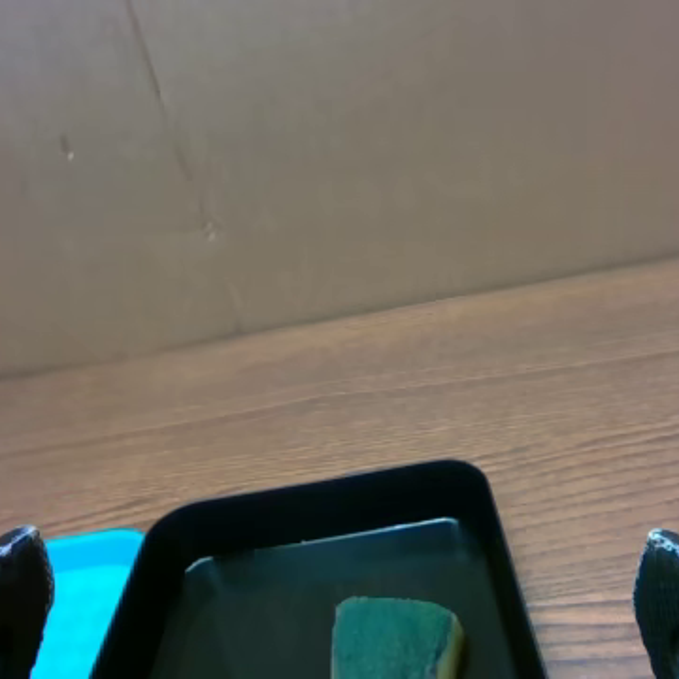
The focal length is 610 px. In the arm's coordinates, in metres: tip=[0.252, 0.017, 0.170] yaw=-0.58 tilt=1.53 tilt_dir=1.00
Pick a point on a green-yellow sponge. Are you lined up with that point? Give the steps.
Green-yellow sponge: pixel (400, 644)
Going straight down, the gripper lands: below the picture
Offset right in the picture ≈ -0.009 m
Offset up in the picture ≈ 0.100 m
Picture right, in the arm's axes = (cos(yaw), sin(yaw)) = (cos(-0.58), sin(-0.58)) = (0.836, -0.548)
Picture up, in the arm's axes = (-sin(yaw), cos(yaw)) = (0.548, 0.836)
Move = offset right × picture right + offset up × picture up = -0.009 × (0.836, -0.548) + 0.100 × (0.548, 0.836) = (0.047, 0.089) m
New position = tip + move = (0.252, 0.017) + (0.047, 0.089) = (0.299, 0.106) m
Length of the move = √(0.047² + 0.089²) = 0.101 m
Lined up (within 0.02 m)? 0.101 ≥ 0.02, so no
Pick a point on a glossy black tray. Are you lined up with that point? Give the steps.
Glossy black tray: pixel (310, 519)
Going straight down, the gripper lands: below the picture
Offset right in the picture ≈ -0.056 m
Offset up in the picture ≈ 0.194 m
Picture right, in the arm's axes = (cos(yaw), sin(yaw)) = (cos(-0.58), sin(-0.58)) = (0.836, -0.548)
Picture up, in the arm's axes = (-sin(yaw), cos(yaw)) = (0.548, 0.836)
Move = offset right × picture right + offset up × picture up = -0.056 × (0.836, -0.548) + 0.194 × (0.548, 0.836) = (0.059, 0.193) m
New position = tip + move = (0.252, 0.017) + (0.059, 0.193) = (0.311, 0.210) m
Length of the move = √(0.059² + 0.193²) = 0.202 m
Lined up (within 0.02 m)? 0.202 ≥ 0.02, so no
